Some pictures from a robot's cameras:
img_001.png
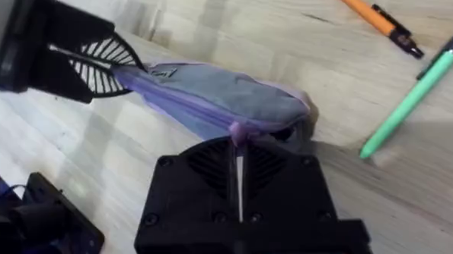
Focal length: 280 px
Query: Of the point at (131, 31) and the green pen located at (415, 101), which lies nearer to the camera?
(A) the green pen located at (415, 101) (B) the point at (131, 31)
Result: A
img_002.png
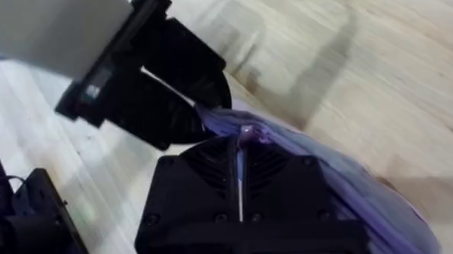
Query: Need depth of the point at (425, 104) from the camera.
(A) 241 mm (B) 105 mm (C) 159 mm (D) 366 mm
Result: A
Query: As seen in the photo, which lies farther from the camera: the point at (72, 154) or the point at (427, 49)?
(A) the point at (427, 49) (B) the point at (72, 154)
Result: B
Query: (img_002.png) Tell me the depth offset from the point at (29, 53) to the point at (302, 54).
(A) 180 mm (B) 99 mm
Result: A
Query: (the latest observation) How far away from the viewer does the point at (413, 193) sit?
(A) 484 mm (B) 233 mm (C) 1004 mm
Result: B
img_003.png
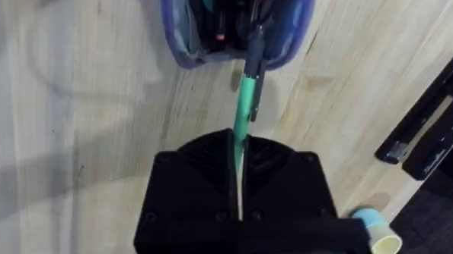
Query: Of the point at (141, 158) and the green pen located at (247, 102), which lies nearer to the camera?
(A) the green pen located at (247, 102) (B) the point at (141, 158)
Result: A
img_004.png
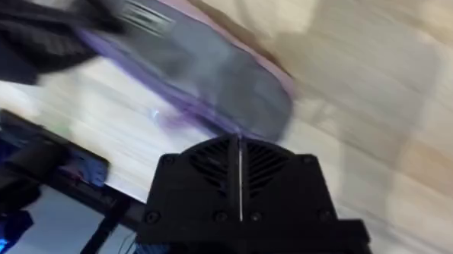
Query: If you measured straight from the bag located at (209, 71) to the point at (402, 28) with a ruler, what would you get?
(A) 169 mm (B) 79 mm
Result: A
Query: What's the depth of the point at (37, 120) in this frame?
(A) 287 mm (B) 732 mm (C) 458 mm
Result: C
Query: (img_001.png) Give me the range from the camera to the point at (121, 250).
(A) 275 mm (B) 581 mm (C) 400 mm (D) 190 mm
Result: C
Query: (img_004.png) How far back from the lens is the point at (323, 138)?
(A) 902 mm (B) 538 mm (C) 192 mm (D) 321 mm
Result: D
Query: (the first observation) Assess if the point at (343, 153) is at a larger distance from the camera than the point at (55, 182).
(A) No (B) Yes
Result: A
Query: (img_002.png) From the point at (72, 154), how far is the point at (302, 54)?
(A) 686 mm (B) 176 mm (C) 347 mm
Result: C
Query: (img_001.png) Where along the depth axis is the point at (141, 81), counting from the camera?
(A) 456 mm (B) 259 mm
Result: B
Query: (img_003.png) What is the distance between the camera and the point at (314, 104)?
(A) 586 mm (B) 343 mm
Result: B
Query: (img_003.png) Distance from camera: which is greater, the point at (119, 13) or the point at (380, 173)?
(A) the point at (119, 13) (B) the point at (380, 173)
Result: B
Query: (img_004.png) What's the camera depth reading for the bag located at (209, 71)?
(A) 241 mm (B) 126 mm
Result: A
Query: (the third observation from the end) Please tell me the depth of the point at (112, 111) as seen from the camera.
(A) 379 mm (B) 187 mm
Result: B
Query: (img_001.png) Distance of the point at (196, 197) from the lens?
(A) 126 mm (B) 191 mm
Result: A
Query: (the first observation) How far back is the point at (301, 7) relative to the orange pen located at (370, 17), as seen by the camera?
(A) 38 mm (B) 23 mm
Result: A
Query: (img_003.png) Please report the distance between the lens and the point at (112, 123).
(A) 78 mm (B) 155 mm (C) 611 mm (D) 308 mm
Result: D
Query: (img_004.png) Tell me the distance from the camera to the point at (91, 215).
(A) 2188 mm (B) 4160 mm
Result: A
